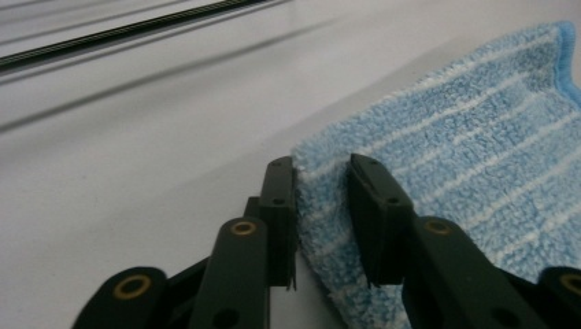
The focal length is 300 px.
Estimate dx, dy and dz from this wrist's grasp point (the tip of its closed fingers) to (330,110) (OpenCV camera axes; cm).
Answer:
(0.8, -3.0, 1.9)

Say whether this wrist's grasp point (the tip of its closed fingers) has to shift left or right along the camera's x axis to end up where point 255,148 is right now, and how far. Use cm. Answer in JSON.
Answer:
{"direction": "left", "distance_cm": 2.4}

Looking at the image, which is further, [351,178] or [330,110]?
[330,110]

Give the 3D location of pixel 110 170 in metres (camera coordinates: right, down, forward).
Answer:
(-0.062, 0.002, 0.103)

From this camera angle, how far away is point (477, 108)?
0.415ft

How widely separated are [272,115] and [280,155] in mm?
19

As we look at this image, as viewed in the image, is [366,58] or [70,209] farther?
[366,58]

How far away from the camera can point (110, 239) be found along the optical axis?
0.308ft

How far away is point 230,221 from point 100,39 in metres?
0.108

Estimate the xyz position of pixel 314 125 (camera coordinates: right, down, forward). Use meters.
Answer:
(0.011, -0.016, 0.127)

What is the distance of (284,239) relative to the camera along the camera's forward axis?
0.071 m

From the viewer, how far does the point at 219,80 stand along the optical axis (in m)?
0.127

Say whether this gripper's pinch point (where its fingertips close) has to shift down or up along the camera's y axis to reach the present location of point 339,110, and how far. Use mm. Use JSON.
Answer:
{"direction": "up", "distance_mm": 31}

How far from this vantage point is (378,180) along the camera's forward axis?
0.082 metres

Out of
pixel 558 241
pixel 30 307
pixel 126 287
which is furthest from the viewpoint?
pixel 558 241

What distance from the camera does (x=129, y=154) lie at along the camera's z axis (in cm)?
10.6

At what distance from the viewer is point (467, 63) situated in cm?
12.9

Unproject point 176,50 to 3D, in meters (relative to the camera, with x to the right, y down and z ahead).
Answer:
(-0.050, -0.050, 0.129)

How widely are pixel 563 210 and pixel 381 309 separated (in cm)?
8.7

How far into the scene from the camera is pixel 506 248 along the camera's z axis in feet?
0.327

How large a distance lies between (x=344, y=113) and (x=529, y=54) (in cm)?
9.2

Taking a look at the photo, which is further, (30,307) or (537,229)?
(537,229)

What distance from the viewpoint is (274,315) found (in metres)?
0.094

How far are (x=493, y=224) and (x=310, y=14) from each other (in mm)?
128

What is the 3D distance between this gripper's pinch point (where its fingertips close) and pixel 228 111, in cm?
4.6

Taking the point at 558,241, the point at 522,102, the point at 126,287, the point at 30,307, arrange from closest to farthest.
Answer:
the point at 126,287, the point at 30,307, the point at 558,241, the point at 522,102

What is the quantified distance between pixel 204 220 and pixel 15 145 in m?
0.069
